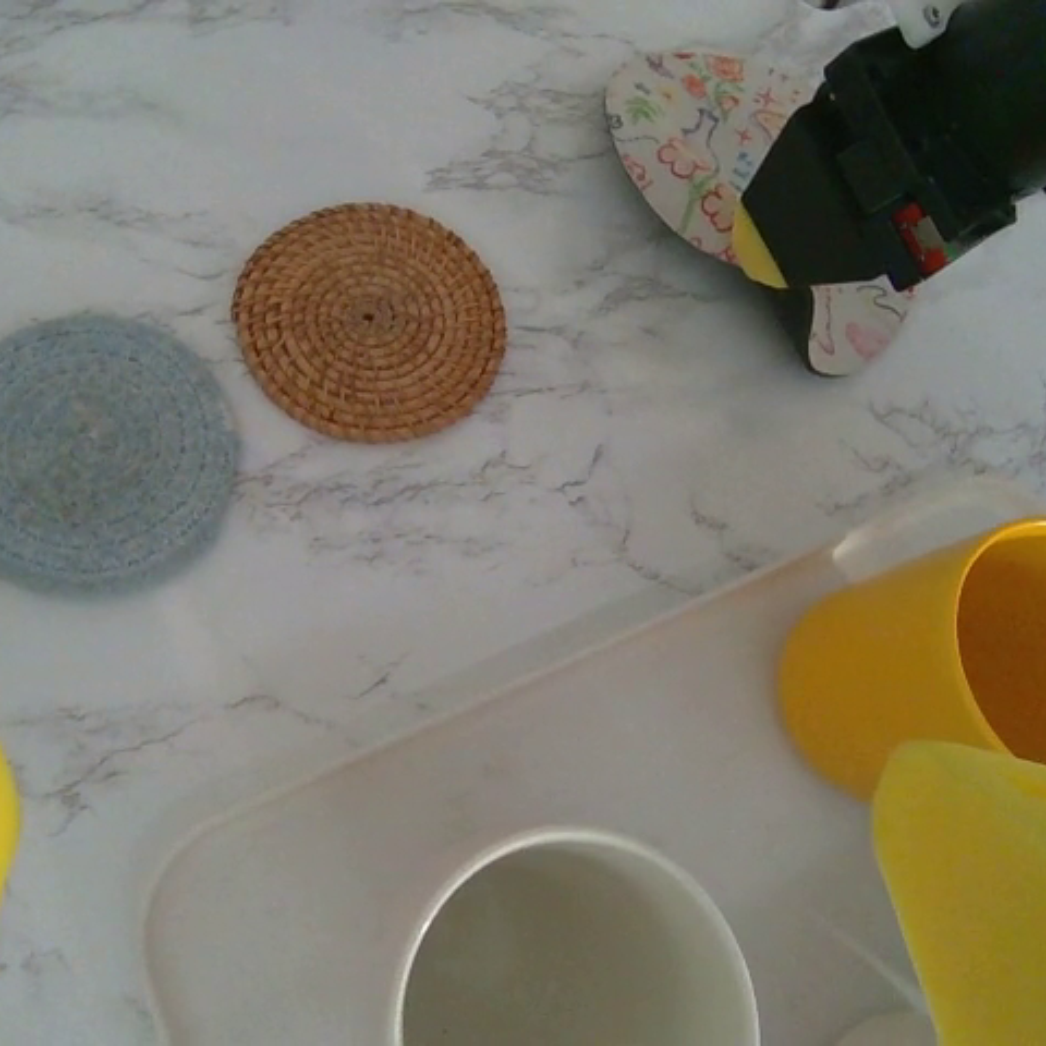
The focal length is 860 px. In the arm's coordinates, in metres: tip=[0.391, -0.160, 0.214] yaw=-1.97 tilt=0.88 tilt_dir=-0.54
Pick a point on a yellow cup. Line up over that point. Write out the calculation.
Yellow cup: at (992, 643)
Going straight down, the gripper lands at: (342, 816)
Error right in the image ≈ 0.223 m
Error up in the image ≈ 0.060 m
Image right, in the arm's axes = (cos(yaw), sin(yaw)) = (cos(-1.97), sin(-1.97)) = (-0.389, -0.921)
Image up, in the arm's axes = (-sin(yaw), cos(yaw)) = (0.921, -0.389)
Move = error right * image right + error up * image up = 0.223 * (-0.389, -0.921) + 0.060 * (0.921, -0.389) = (-0.031, -0.229) m
Target = tip + move = (0.391, -0.160) + (-0.031, -0.229) = (0.360, -0.389) m
Distance to move = sqrt((-0.031)^2 + (-0.229)^2) = 0.231 m
Lined up before moving (within 0.02 m)? 0.231 >= 0.02, so no
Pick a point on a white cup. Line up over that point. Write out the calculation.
White cup: at (565, 938)
Going straight down, the gripper lands at: (342, 816)
Error right in the image ≈ 0.071 m
Error up in the image ≈ -0.035 m
Image right, in the arm's axes = (cos(yaw), sin(yaw)) = (cos(-1.97), sin(-1.97)) = (-0.389, -0.921)
Image up, in the arm's axes = (-sin(yaw), cos(yaw)) = (0.921, -0.389)
Move = error right * image right + error up * image up = 0.071 * (-0.389, -0.921) + (-0.035) * (0.921, -0.389) = (-0.060, -0.052) m
Target = tip + move = (0.391, -0.160) + (-0.060, -0.052) = (0.331, -0.212) m
Distance to move = sqrt((-0.060)^2 + (-0.052)^2) = 0.079 m
Lined up before moving (within 0.02 m)? 0.079 >= 0.02, so no
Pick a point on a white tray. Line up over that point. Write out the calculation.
White tray: at (628, 720)
Going straight down, the gripper lands at: (342, 816)
Error right in the image ≈ 0.101 m
Error up in the image ≈ 0.034 m
Image right, in the arm's axes = (cos(yaw), sin(yaw)) = (cos(-1.97), sin(-1.97)) = (-0.389, -0.921)
Image up, in the arm's axes = (-sin(yaw), cos(yaw)) = (0.921, -0.389)
Move = error right * image right + error up * image up = 0.101 * (-0.389, -0.921) + 0.034 * (0.921, -0.389) = (-0.008, -0.106) m
Target = tip + move = (0.391, -0.160) + (-0.008, -0.106) = (0.383, -0.266) m
Distance to move = sqrt((-0.008)^2 + (-0.106)^2) = 0.106 m
Lined up before moving (within 0.02 m)? 0.106 >= 0.02, so no
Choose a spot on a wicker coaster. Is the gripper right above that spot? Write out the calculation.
Wicker coaster: at (367, 314)
Going straight down, the gripper lands at: (342, 816)
Error right in the image ≈ 0.001 m
Error up in the image ≈ 0.188 m
Image right, in the arm's axes = (cos(yaw), sin(yaw)) = (cos(-1.97), sin(-1.97)) = (-0.389, -0.921)
Image up, in the arm's axes = (-sin(yaw), cos(yaw)) = (0.921, -0.389)
Move = error right * image right + error up * image up = 0.001 * (-0.389, -0.921) + 0.188 * (0.921, -0.389) = (0.173, -0.074) m
Target = tip + move = (0.391, -0.160) + (0.173, -0.074) = (0.564, -0.234) m
Distance to move = sqrt(0.173^2 + (-0.074)^2) = 0.188 m
Lined up (within 0.02 m)? 0.188 >= 0.02, so no
